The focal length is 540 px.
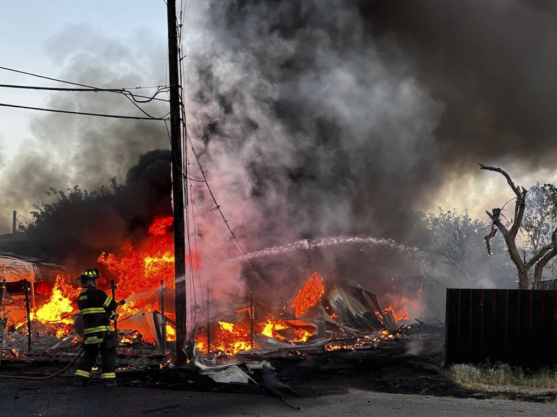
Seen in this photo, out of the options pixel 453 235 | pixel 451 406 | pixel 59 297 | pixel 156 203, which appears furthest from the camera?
pixel 453 235

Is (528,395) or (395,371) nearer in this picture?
(528,395)

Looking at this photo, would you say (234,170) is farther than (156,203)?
No

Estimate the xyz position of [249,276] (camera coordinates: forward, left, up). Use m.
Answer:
(19.27, 1.04, -2.45)

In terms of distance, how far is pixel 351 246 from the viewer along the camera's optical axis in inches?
1001

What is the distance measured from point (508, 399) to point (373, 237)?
64.3ft

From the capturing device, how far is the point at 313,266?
72.2 ft

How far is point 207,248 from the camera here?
1785 centimetres

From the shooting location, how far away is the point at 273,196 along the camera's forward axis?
21.2 metres

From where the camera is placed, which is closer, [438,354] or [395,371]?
[395,371]

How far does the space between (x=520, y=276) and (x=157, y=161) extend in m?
17.0

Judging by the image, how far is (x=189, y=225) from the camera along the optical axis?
17.5m

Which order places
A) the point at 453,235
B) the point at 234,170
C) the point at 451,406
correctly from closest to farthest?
the point at 451,406, the point at 234,170, the point at 453,235

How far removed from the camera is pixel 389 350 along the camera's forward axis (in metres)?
15.4

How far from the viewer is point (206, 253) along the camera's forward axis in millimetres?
17772

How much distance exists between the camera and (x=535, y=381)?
9527mm

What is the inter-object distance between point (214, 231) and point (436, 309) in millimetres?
18496

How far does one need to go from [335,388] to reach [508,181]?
278 inches

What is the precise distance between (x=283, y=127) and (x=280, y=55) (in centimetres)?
334

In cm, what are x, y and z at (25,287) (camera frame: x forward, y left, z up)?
(1281, 600, -189)

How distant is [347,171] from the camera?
25195 millimetres

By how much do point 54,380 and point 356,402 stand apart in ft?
16.8

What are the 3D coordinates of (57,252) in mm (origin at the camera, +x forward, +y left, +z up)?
(22258, 9089, -1825)
